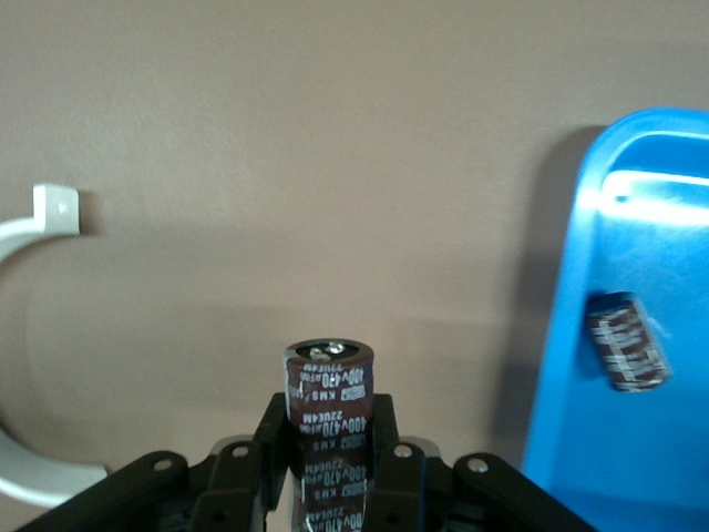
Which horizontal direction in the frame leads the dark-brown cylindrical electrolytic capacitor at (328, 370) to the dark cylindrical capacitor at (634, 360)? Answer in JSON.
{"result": "right"}

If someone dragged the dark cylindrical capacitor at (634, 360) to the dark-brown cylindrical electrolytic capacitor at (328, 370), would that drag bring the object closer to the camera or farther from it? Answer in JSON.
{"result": "closer"}

